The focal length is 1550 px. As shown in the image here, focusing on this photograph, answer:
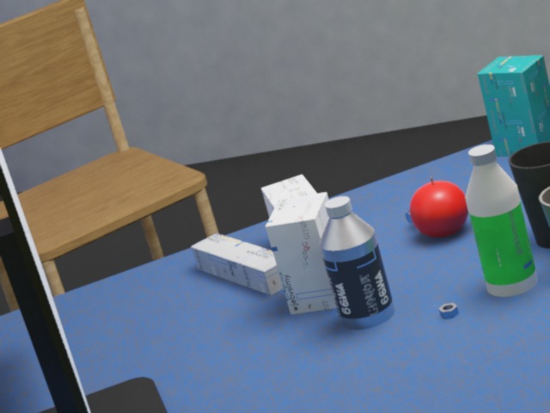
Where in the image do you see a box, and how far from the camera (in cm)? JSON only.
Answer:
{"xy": [238, 262], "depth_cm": 202.9}

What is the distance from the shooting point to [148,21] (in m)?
4.779

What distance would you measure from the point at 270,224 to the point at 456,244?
0.262 m

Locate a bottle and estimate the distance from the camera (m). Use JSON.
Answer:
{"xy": [498, 226], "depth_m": 1.782}

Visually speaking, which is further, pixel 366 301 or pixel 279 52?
pixel 279 52

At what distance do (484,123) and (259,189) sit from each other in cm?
69.5

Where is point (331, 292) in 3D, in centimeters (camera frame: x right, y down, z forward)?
(6.9, 10.5, 189.9)

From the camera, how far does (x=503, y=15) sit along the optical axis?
177.35 inches

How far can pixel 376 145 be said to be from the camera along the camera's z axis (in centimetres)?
465.3

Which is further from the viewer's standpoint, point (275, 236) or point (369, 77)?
point (369, 77)

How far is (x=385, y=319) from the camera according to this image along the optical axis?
1.839m

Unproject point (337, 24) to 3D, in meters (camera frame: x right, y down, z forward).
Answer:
(0.186, -0.544, 4.637)

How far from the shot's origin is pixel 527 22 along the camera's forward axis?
14.756 ft

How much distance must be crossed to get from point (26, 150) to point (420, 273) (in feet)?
10.830

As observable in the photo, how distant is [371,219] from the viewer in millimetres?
2136

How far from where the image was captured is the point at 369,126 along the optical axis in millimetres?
4751

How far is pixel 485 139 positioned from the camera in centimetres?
446.1

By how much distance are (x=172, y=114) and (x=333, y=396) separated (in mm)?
3248

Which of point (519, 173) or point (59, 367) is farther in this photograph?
point (519, 173)
